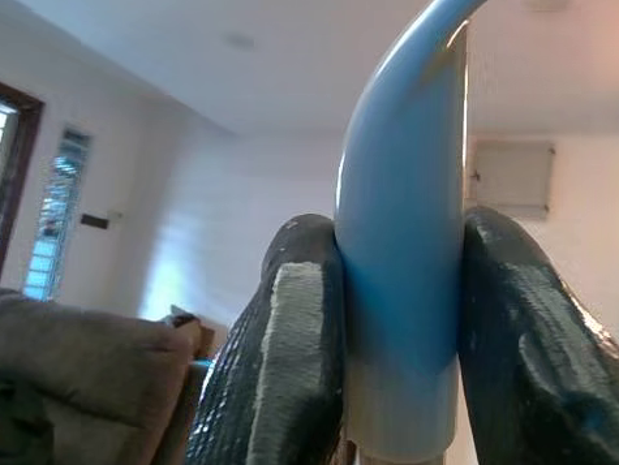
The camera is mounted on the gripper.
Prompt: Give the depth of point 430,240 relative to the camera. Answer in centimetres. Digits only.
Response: 7.9

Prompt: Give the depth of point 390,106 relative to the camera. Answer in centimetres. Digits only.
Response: 7.4

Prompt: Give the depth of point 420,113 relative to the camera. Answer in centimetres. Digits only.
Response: 7.3

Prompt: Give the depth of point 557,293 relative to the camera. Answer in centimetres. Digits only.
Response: 6.4

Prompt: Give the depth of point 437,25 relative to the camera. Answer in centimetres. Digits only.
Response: 6.9

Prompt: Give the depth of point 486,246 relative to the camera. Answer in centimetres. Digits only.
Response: 7.3

